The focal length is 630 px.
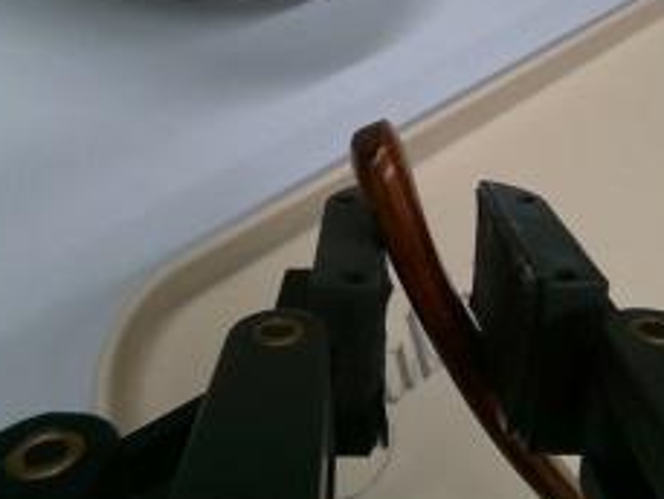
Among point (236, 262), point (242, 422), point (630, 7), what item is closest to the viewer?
point (242, 422)

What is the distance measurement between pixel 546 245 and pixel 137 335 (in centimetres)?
9.4

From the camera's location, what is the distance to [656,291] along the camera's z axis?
0.618 feet

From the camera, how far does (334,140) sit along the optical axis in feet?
0.591

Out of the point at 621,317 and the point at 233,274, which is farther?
the point at 233,274

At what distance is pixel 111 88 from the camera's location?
0.553 feet

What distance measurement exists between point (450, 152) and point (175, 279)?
0.089 metres

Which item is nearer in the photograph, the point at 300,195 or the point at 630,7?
the point at 300,195

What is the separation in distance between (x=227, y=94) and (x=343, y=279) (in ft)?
0.355

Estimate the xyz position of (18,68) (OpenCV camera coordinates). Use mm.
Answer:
(-78, -46, 164)

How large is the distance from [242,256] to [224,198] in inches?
0.74

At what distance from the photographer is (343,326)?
8.1cm

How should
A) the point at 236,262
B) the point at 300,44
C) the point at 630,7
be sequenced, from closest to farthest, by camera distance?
the point at 236,262 < the point at 300,44 < the point at 630,7

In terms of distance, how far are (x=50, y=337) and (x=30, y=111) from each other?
0.187ft

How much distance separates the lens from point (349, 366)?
82mm

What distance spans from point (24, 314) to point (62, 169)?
3.6cm

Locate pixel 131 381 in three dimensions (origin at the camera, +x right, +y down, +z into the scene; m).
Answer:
(-0.043, 0.029, 0.143)

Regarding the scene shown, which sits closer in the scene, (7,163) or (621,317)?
(621,317)

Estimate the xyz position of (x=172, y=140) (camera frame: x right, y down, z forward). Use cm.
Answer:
(-4.1, -2.8, 16.8)

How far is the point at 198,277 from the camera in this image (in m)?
0.150

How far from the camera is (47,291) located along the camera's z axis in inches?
5.85

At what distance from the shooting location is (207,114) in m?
0.173

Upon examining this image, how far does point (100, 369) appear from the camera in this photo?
134 mm
